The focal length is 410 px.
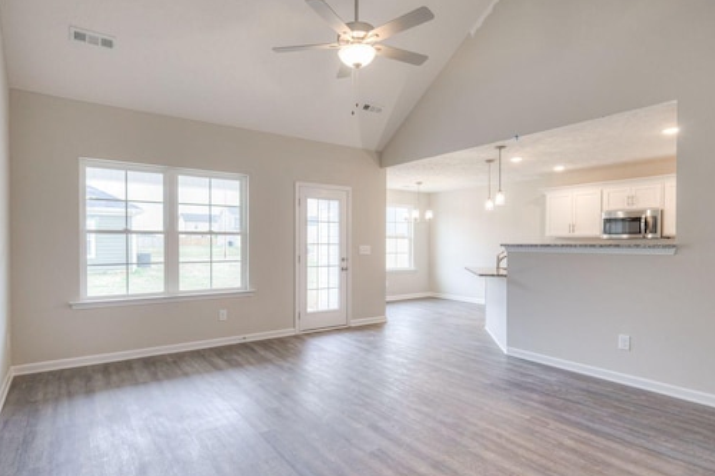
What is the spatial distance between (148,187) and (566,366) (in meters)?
4.96

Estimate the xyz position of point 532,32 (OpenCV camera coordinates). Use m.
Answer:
(1.86, -2.18, 4.50)

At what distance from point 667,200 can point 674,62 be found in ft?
9.40

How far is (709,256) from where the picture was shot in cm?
335

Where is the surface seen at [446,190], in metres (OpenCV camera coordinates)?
(2.01, -1.05, 9.40)

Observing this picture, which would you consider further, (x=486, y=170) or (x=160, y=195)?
(x=486, y=170)

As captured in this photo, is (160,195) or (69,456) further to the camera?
(160,195)

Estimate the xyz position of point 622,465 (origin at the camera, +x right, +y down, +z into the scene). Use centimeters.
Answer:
(157, 135, 243)

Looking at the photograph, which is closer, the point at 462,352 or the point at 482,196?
the point at 462,352

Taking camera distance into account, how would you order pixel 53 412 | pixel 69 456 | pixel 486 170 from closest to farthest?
pixel 69 456, pixel 53 412, pixel 486 170

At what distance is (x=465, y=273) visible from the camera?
9.01 meters

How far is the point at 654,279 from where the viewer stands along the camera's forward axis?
364 centimetres

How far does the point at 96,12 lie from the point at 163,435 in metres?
3.48

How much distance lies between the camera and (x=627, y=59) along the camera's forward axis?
3.79 meters

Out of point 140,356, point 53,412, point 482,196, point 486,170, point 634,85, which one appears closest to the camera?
point 53,412

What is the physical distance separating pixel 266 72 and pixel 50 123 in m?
2.24

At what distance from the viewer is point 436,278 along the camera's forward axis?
969cm

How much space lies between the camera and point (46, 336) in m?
4.06

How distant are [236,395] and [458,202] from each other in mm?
6888

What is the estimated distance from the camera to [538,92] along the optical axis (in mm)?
4469

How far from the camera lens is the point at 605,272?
3.95 m

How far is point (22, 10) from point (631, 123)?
554 centimetres

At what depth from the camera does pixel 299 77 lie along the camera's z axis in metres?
4.85
